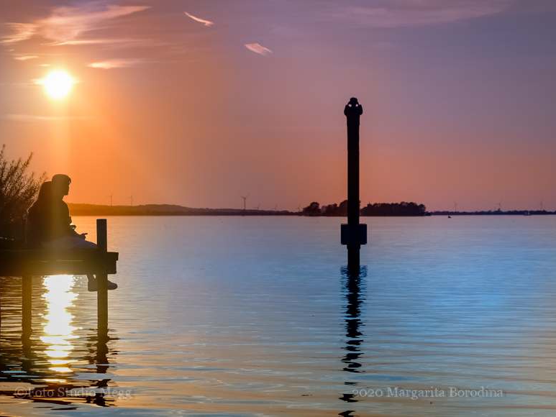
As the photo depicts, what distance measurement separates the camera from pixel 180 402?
1138 cm

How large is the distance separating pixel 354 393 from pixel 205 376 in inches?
107

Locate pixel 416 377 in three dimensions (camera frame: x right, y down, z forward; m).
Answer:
(2.33, 2.83, 13.49)

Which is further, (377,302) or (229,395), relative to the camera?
(377,302)

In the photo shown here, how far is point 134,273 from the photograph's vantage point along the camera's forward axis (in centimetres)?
4167

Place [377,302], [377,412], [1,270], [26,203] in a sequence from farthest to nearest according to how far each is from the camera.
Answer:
[26,203] > [377,302] > [1,270] > [377,412]

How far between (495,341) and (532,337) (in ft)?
4.12

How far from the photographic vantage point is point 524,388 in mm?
12697

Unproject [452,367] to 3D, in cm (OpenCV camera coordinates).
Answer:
(313, 287, 1449)

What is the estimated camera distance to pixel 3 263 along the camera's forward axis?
17.4 meters

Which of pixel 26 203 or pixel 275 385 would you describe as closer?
pixel 275 385

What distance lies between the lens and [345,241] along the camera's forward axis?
36.8 meters

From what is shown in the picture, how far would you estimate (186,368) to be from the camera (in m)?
14.2

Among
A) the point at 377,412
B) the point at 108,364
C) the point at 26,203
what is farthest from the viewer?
the point at 26,203

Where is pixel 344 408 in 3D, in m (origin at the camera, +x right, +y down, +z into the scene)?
(0.93, 2.77, 11.13)

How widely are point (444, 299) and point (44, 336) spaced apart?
50.0ft

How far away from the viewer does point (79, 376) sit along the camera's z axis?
13144 mm

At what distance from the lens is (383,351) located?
53.3 feet

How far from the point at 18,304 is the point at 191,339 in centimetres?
955

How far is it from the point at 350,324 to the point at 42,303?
422 inches

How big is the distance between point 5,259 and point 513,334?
464 inches

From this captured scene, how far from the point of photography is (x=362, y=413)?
10851 mm

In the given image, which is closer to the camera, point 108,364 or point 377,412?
point 377,412
